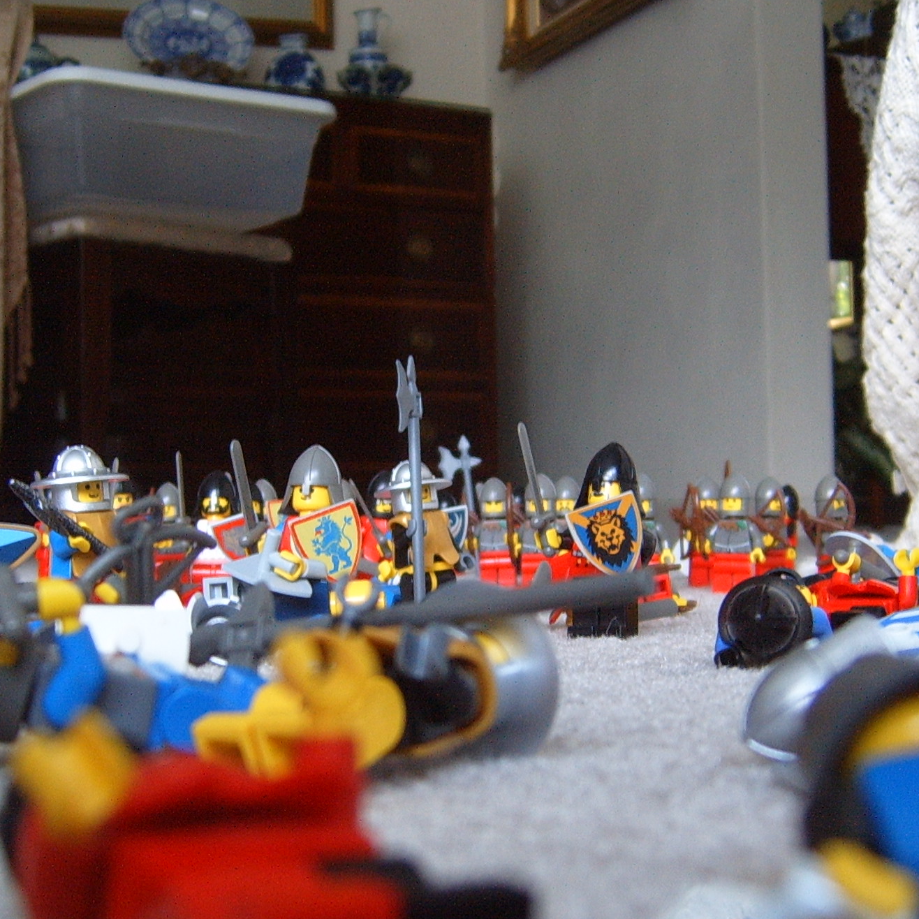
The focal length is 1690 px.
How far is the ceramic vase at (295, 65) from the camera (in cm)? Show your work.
Edges: (264, 80), (325, 80)
Actual size ≈ 11.9 cm
Size in the image = 325 - 264 = 61 px
Depth = focal length * actual size / size in the image = 1690 * 11.9 / 61 = 329.7 cm
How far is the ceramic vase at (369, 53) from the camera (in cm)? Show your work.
Edges: (374, 7), (374, 96)
Actual size ≈ 17.7 cm
Size in the image = 96 - 7 = 89 px
Depth = focal length * actual size / size in the image = 1690 * 17.7 / 89 = 336.1 cm
